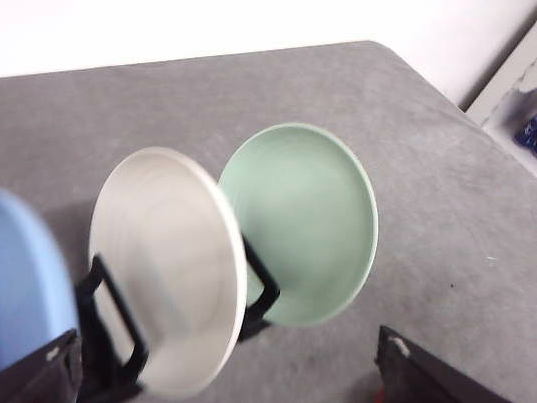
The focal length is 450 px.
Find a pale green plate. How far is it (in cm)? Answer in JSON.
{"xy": [298, 188], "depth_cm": 47.7}
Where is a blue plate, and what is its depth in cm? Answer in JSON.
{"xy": [7, 287], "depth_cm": 37.0}
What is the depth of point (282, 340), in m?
0.504
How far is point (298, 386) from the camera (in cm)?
47.4
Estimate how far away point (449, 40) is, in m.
1.207
